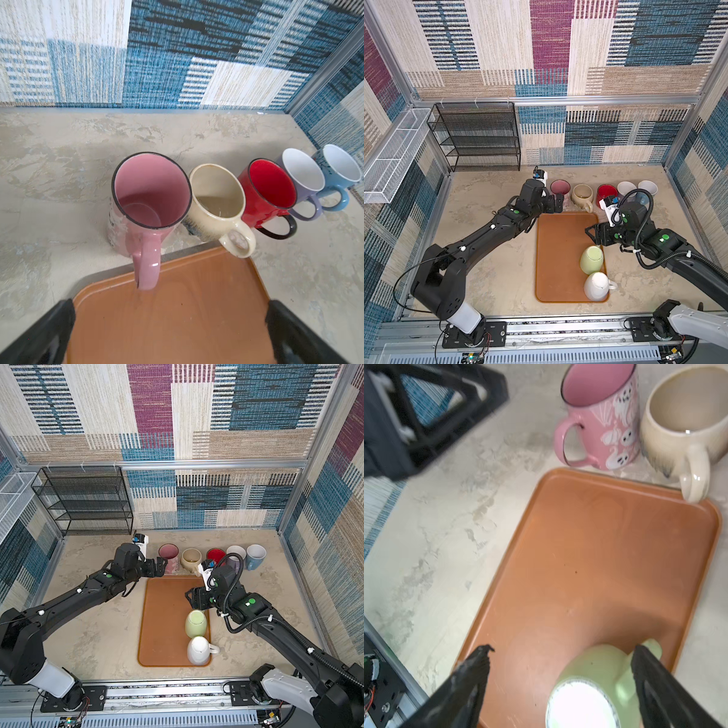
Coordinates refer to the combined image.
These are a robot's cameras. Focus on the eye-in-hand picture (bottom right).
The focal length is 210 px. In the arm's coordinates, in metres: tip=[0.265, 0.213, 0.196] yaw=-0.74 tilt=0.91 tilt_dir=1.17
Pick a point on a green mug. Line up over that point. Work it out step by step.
Green mug: at (588, 663)
Going straight down, the gripper lands at: (616, 639)
Error right in the picture ≈ -0.013 m
Error up in the picture ≈ -0.014 m
Picture right, in the arm's axes = (cos(yaw), sin(yaw)) = (cos(-0.74), sin(-0.74)) = (0.738, -0.674)
Picture up, in the arm's axes = (-sin(yaw), cos(yaw)) = (0.674, 0.738)
Move = error right * picture right + error up * picture up = -0.013 * (0.738, -0.674) + (-0.014) * (0.674, 0.738) = (-0.019, -0.002) m
Target = tip + move = (0.265, 0.213) + (-0.019, -0.002) = (0.246, 0.211) m
Length of the move = sqrt((-0.019)^2 + (-0.002)^2) = 0.019 m
Lined up to begin with (within 0.02 m)? 0.019 < 0.02, so yes
